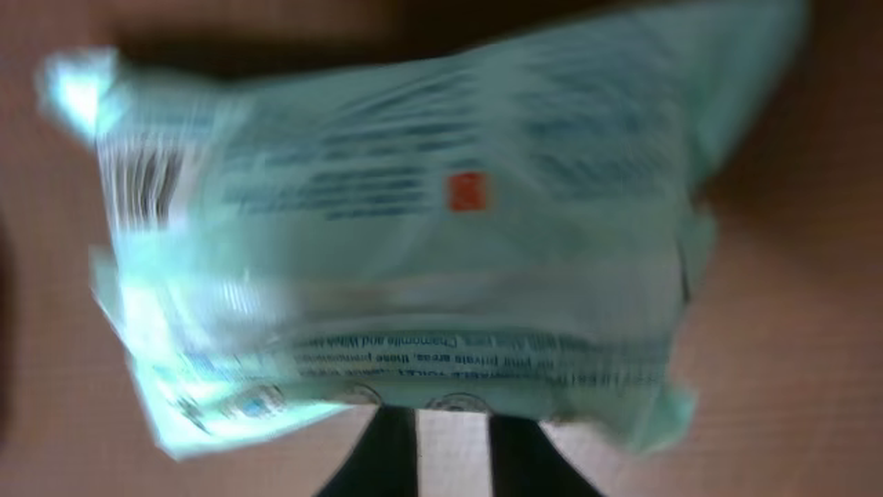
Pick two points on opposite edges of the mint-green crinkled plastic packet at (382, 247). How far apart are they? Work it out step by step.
True size ≈ 15.0 cm
Opposite edges: (95, 270), (712, 222)
Size in pixels = √((712 − 95)² + (270 − 222)²) = 619 px
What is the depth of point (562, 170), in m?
0.08
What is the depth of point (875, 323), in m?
0.10
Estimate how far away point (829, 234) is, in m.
0.09
